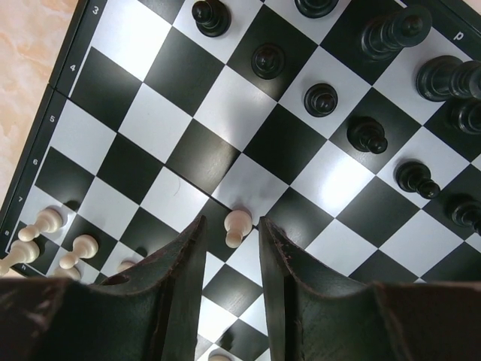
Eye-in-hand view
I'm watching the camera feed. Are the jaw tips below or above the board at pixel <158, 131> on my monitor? Below.
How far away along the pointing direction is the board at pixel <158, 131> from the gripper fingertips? Approx. 4.4 centimeters.
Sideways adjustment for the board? 4.1 centimeters to the left.
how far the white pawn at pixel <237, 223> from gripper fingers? Approx. 1.3 centimeters.
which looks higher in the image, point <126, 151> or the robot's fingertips Point <126, 151>.
